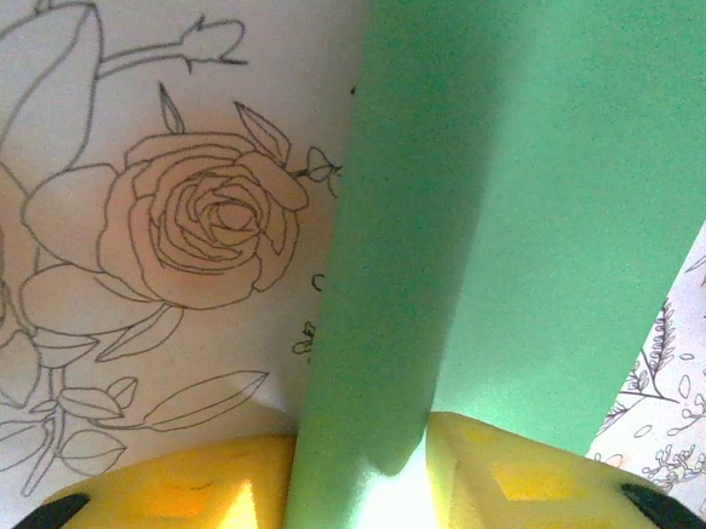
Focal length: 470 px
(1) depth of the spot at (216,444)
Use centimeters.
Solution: Approximately 7.9 centimeters.
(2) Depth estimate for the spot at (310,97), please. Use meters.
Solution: Approximately 0.061 meters.
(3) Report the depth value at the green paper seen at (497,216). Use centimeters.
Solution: Approximately 7.9 centimeters.
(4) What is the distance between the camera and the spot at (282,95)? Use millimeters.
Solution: Approximately 60 millimeters.
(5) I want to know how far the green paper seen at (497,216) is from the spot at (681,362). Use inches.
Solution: Approximately 3.5 inches.
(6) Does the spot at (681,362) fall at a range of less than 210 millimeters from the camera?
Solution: Yes.
